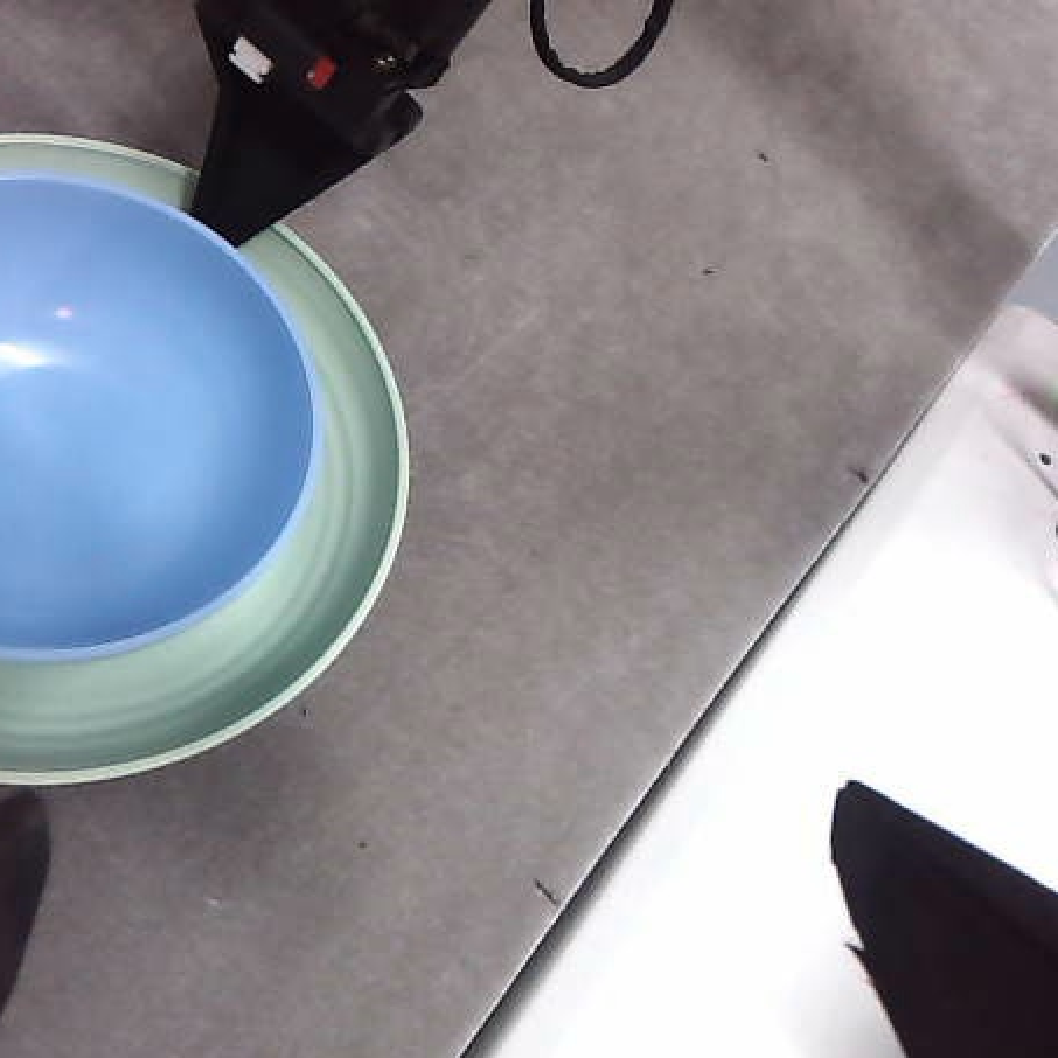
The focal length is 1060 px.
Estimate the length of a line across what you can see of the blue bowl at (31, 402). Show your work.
Real size: about 13.3 cm
Edge pixels: (30, 176), (30, 657)
Apparent size = 657 - 176 = 481 px
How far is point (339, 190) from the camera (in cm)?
40.3
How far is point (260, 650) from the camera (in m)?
0.314
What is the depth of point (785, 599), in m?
0.395
